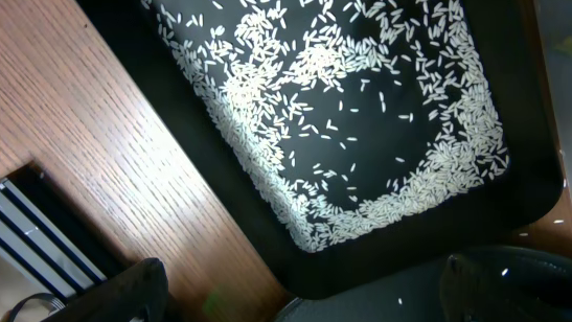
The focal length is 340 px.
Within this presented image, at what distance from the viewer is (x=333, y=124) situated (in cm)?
22.1

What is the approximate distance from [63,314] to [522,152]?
245 millimetres

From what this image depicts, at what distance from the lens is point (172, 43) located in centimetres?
20.6

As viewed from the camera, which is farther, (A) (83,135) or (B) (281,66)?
(A) (83,135)

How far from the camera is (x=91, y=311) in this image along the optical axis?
0.067m

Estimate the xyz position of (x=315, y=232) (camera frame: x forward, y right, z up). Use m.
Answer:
(0.258, 0.023, -0.054)

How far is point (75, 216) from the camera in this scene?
27.6cm

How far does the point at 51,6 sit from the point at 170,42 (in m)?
0.076

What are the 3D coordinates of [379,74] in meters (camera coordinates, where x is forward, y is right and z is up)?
(0.204, 0.057, 0.053)

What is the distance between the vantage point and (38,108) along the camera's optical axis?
9.47 inches

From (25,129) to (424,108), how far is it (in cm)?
27.4

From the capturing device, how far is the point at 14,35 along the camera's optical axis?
22.0 cm

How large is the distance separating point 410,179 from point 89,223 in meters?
0.251

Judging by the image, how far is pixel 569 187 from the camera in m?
0.228

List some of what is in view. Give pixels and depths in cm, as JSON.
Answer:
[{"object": "flat black tray", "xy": [282, 270], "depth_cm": 24.3}]

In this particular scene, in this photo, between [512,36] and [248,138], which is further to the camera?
[248,138]

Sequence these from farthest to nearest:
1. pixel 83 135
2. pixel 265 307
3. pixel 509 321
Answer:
pixel 265 307, pixel 83 135, pixel 509 321

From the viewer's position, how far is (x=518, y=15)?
171 millimetres
